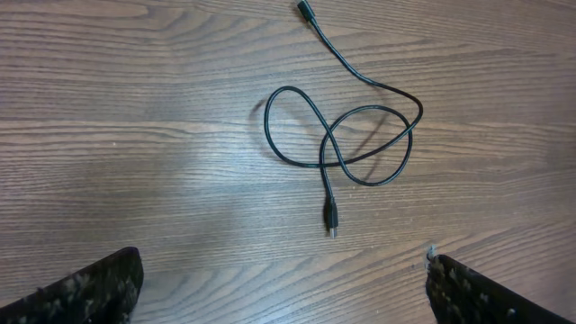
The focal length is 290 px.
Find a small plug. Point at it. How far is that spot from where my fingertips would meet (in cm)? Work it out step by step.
Where the fingertips would meet: at (285, 265), depth ~ 9.5 cm
Small plug: at (330, 210), depth ~ 35.3 cm
Forward = object depth - fingertip depth = 35.3 - 9.5 = 25.8 cm
Right of the fingertips ~ 5.1 cm
Down from the fingertips ~ 2.4 cm
Straight-line distance = sqrt(forward**2 + right**2 + down**2) = sqrt(25.8**2 + 5.1**2 + 2.4**2) = 26.4 cm
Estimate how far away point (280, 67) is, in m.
0.347
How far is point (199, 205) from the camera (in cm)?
31.4
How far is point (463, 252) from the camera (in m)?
0.419
